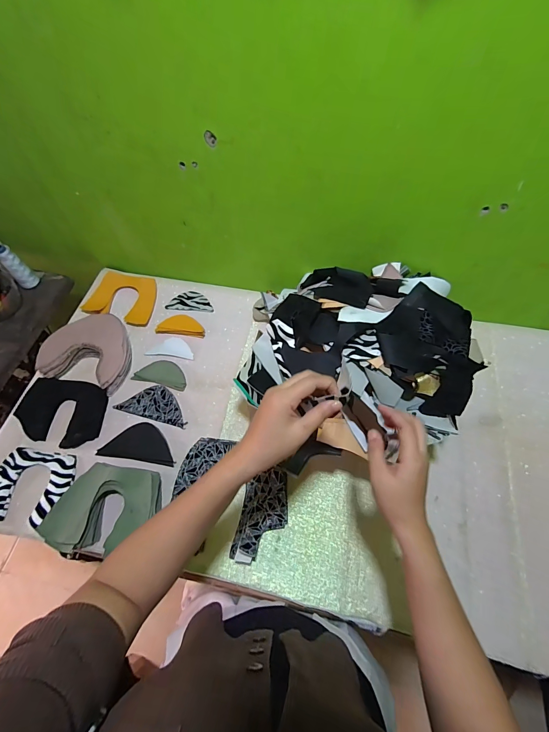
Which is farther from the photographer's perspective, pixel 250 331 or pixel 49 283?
pixel 49 283

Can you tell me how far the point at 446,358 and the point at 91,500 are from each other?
62.7 centimetres

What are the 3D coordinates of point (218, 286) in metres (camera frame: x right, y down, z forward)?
(-0.138, -0.197, 0.807)

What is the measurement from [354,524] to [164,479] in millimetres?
345

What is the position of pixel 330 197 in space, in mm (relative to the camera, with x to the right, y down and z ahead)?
(97, -292, 563)

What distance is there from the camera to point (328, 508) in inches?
22.00

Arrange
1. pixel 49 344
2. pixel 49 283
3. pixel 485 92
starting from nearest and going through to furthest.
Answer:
pixel 485 92, pixel 49 344, pixel 49 283

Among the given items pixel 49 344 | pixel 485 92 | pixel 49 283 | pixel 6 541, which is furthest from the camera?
pixel 6 541

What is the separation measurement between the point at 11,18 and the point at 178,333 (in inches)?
20.18

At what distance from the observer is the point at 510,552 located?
1.708ft

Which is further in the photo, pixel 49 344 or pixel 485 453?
pixel 49 344

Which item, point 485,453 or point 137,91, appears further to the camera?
point 485,453

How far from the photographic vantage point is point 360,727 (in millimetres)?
222

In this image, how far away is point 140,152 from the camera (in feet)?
1.837

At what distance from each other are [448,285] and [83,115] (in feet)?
2.337

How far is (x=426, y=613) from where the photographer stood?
0.323m

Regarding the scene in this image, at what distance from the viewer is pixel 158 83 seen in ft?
1.548

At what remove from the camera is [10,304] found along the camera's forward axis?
30.08 inches

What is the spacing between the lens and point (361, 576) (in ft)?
1.684

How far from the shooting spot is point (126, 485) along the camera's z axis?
1.802 feet

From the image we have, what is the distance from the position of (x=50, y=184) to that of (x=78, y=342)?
325 mm

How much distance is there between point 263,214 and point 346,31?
0.273 m

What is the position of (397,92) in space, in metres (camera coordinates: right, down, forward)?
(0.163, -0.360, 0.428)
